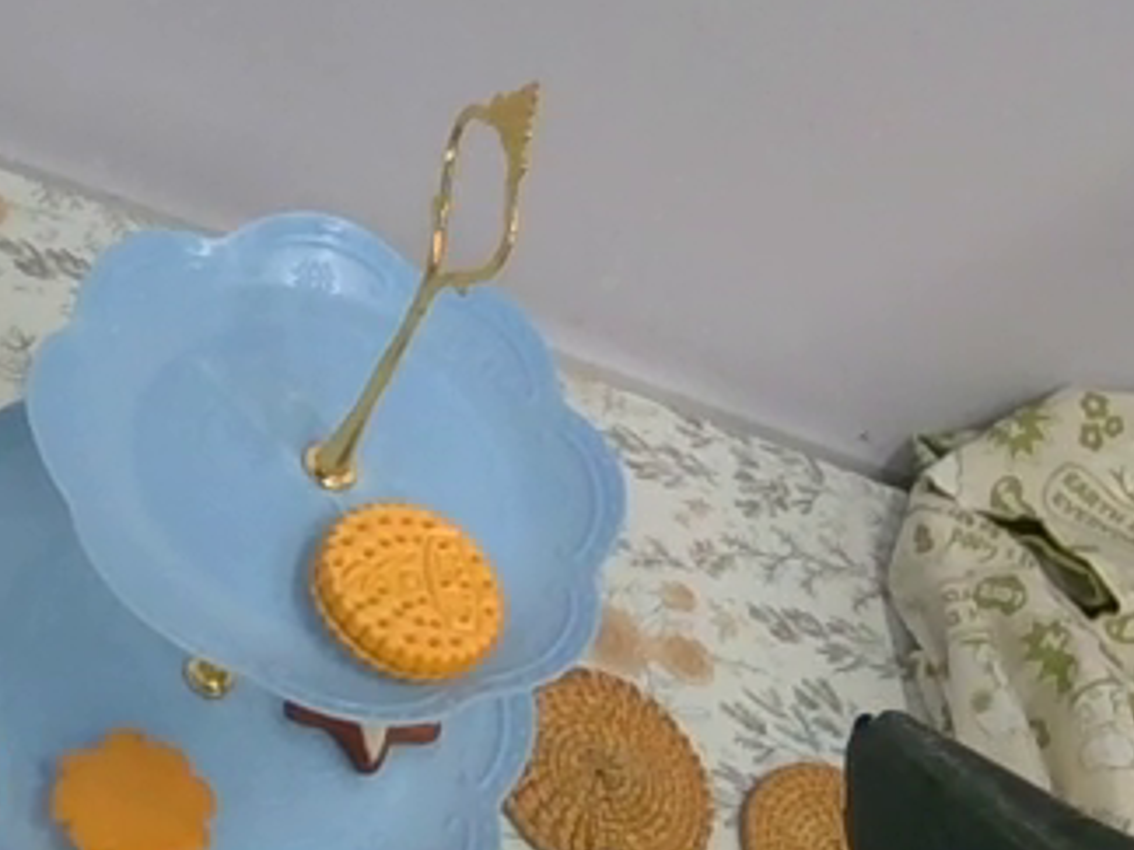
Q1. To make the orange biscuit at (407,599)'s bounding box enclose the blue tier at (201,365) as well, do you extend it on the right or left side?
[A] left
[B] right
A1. [A] left

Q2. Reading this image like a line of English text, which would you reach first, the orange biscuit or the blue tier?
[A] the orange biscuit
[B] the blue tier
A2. [B] the blue tier

